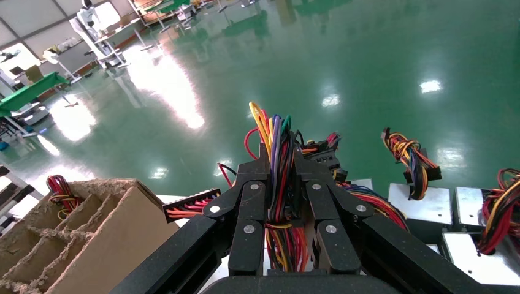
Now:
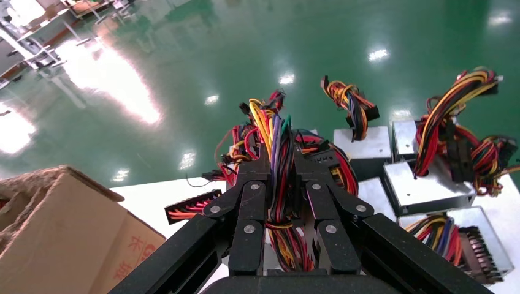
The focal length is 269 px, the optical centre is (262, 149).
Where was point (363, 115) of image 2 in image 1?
[424, 174]
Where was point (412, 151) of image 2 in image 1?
[476, 223]
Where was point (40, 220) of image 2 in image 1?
[110, 228]
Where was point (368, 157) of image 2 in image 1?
[425, 219]
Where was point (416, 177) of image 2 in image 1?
[480, 253]
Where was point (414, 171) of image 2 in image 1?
[478, 247]
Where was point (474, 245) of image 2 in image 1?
out of view
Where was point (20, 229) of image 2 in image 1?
[95, 233]
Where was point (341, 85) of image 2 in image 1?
[403, 139]
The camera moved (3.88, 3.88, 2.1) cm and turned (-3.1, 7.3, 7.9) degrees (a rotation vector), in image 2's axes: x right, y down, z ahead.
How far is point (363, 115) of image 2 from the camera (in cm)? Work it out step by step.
Match in image 1: (424, 174)
Lens distortion: small
Without the rotation = (424, 174) rotated by (3.1, -7.3, -7.9) degrees = (381, 140)
Disparity in y = 140 - 115 = 25 px
Pixels from centre = 140 - 149 = -9 px
Depth = (focal length * move down - pixels from centre * move ahead) / disparity = (269 * 3.88 - (-9) * 2.1) / 25 = (1043.72 - (-18.9)) / 25 = 1062.62 / 25 = 42.5 cm
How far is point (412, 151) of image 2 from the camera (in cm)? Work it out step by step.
Match in image 1: (476, 223)
Lens distortion: small
Without the rotation = (476, 223) rotated by (3.1, -7.3, -7.9) degrees = (429, 177)
Disparity in y = 177 - 151 = 26 px
Pixels from centre = 177 - 149 = 28 px
Depth = (focal length * move down - pixels from centre * move ahead) / disparity = (269 * 3.88 - 28 * 2.1) / 26 = (1043.72 - 58.8) / 26 = 984.92 / 26 = 37.9 cm
